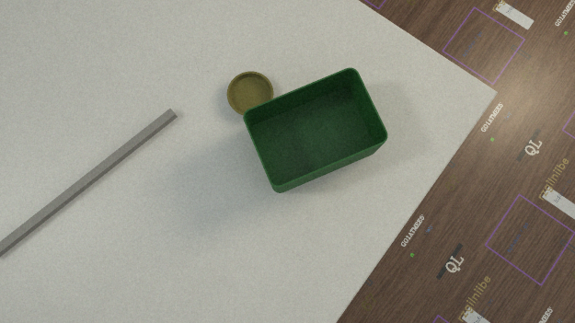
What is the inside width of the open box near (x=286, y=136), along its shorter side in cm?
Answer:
9 cm
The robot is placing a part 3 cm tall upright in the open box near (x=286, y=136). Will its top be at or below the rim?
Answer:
yes
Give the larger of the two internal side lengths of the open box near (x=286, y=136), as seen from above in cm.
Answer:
13 cm
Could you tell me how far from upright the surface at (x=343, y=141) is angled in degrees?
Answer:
90°
